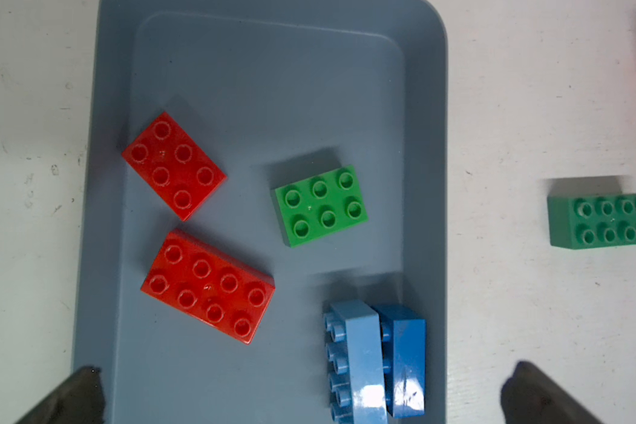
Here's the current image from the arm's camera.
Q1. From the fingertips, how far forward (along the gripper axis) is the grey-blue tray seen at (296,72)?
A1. 18.6 centimetres

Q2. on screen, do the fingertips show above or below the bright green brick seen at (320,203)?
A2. below

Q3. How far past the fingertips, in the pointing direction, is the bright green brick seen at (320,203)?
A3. 12.9 centimetres

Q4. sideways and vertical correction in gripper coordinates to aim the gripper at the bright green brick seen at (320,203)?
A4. 0.7 centimetres right, 3.8 centimetres down

